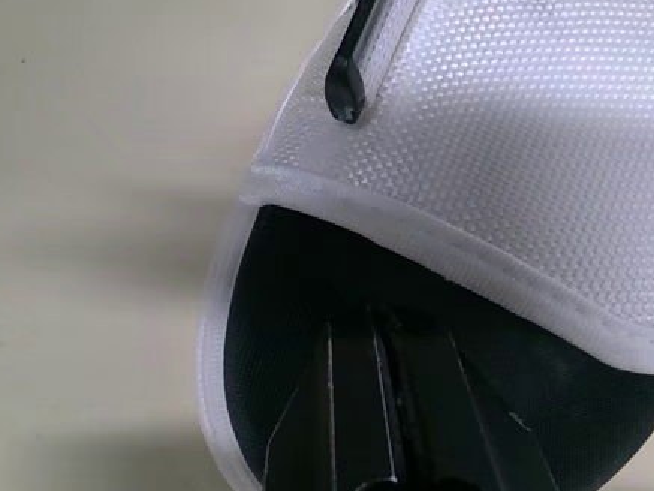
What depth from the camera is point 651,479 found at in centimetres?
11.4

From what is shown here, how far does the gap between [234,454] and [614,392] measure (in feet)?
0.218

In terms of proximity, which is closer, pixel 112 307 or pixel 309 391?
pixel 309 391

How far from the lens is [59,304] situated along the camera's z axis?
4.06 inches

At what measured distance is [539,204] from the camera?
0.302 ft

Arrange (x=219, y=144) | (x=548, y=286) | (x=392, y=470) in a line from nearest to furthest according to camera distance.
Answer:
(x=392, y=470) < (x=548, y=286) < (x=219, y=144)

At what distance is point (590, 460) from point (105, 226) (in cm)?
9.5

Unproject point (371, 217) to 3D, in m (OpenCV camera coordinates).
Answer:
(0.007, -0.004, 0.094)

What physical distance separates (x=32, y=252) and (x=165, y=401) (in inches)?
1.41

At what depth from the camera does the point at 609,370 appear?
9.5 centimetres

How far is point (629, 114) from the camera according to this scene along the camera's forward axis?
9.8 cm

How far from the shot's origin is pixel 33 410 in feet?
0.322

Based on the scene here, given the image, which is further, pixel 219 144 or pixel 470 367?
pixel 219 144

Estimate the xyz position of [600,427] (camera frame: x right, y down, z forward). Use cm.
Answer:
(4.6, 3.1, 9.7)

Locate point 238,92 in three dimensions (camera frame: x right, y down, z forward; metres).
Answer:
(-0.017, -0.030, 0.116)

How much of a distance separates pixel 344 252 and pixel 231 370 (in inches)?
1.17

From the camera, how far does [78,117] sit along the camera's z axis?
113 millimetres

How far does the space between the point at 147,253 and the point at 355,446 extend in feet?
0.204

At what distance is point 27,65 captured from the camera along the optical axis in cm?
11.3

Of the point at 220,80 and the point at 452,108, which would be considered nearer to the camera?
the point at 452,108

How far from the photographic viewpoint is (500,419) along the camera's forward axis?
65 millimetres

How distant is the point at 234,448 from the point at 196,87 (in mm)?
69

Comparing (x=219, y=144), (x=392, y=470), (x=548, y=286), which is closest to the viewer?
(x=392, y=470)
